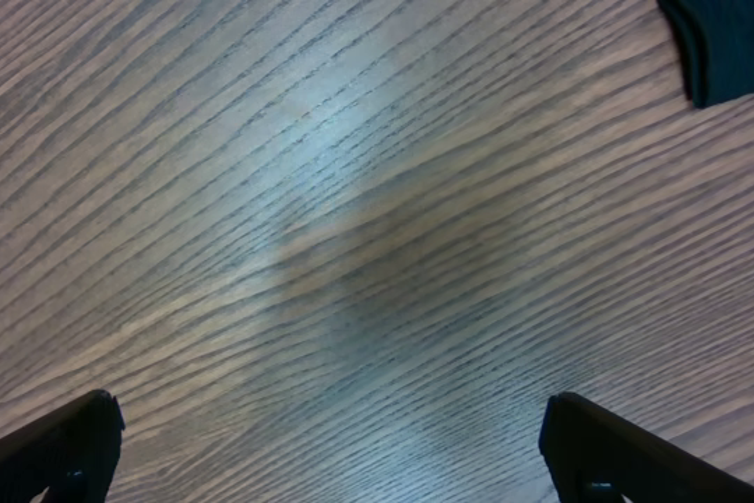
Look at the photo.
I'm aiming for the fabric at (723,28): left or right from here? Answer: right
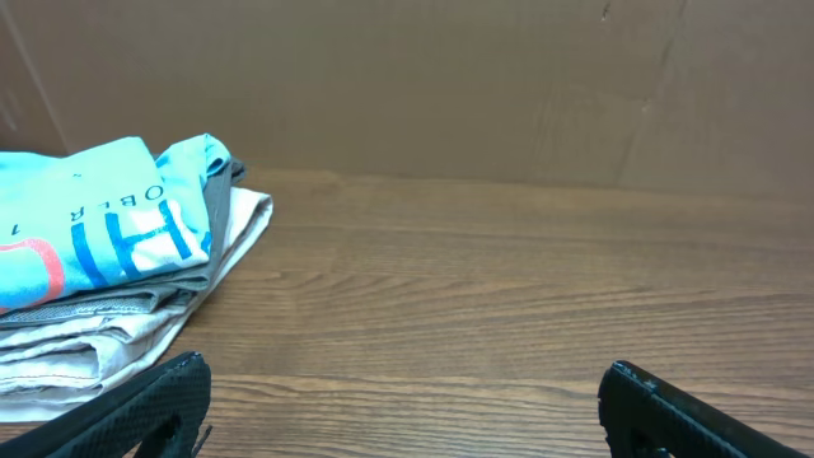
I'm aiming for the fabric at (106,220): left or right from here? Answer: left
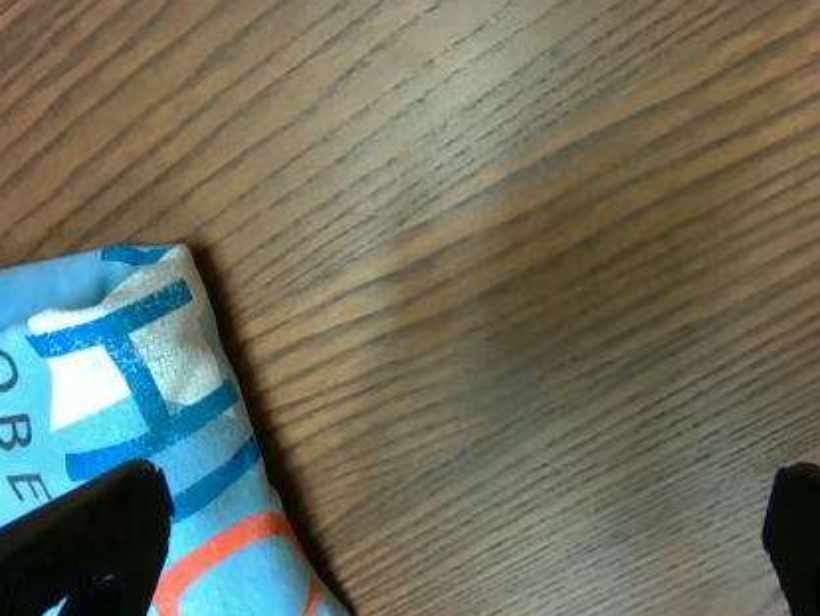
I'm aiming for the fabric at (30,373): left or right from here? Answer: left
